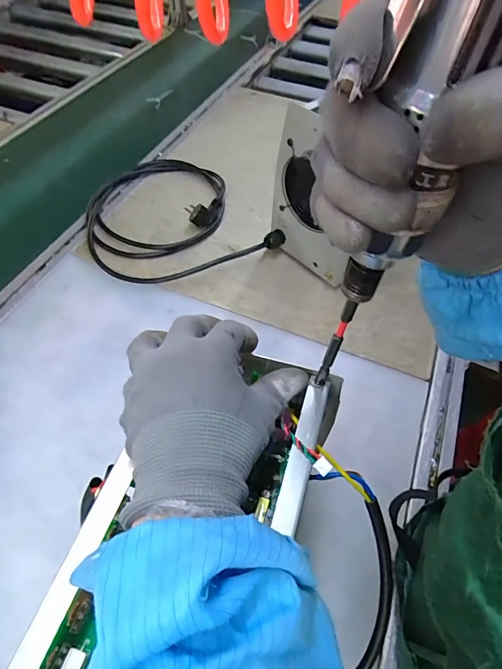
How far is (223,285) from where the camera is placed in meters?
0.661

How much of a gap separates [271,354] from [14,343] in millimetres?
371

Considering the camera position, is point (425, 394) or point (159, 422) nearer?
point (159, 422)

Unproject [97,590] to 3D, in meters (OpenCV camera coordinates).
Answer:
(-0.054, 0.091, 0.144)

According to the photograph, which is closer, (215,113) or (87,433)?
(87,433)

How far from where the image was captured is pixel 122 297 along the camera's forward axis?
2.065 feet

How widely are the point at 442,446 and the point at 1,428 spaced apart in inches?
21.34

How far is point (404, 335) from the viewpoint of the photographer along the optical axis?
589 mm

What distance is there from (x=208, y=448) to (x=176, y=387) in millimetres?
37

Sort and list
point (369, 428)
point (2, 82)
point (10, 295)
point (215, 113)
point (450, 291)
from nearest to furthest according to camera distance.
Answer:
point (450, 291)
point (369, 428)
point (10, 295)
point (215, 113)
point (2, 82)

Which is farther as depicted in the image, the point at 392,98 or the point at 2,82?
the point at 2,82

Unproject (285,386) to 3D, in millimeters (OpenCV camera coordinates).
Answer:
(23, 34, 264)

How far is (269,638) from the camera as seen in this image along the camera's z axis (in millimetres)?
151

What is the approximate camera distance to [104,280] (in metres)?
0.646

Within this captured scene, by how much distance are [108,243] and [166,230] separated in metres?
0.102

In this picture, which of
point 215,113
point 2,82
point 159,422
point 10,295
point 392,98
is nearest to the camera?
point 392,98

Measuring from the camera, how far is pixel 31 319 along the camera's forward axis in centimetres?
60.6

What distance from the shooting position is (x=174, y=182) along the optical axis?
0.810 metres

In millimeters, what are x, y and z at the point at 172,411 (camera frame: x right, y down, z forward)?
(-41, 40, 210)

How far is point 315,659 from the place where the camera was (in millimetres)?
172

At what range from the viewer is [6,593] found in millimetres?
403

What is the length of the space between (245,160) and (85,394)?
605 millimetres

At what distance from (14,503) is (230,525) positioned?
0.407 m
